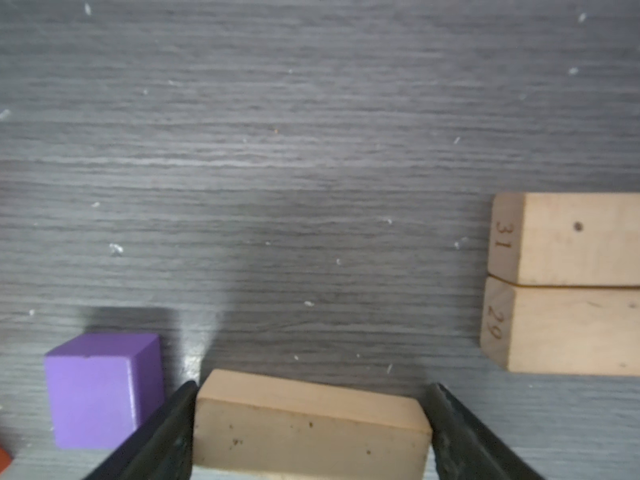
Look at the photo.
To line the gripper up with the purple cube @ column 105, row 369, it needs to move 64 mm left.
